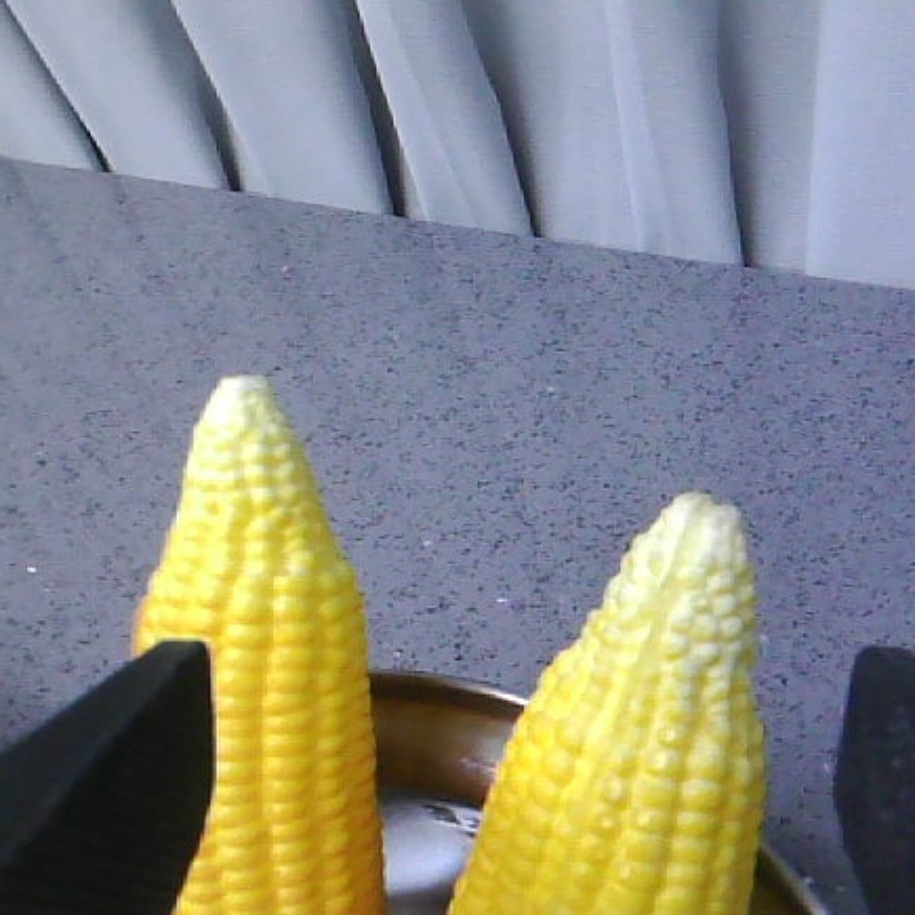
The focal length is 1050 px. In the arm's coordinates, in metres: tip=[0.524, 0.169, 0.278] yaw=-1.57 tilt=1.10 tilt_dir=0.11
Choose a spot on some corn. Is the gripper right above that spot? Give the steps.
Corn: pixel (604, 882)
Going straight down, the gripper lands at: (600, 881)
Gap right in the picture ≈ 0.001 m
Gap up in the picture ≈ 0.001 m
Picture right, in the arm's axes = (cos(yaw), sin(yaw)) = (cos(-1.57), sin(-1.57)) = (0.001, -1.000)
Picture up, in the arm's axes = (-sin(yaw), cos(yaw)) = (1.000, 0.001)
Move = gap right · picture right + gap up · picture up = 0.001 · (0.001, -1.000) + 0.001 · (1.000, 0.001) = (0.001, -0.001) m
New position = tip + move = (0.524, 0.169) + (0.001, -0.001) = (0.525, 0.168) m
Length of the move = √(0.001² + (-0.001)²) = 0.001 m
Lined up (within 0.02 m)? 0.001 < 0.02, so yes
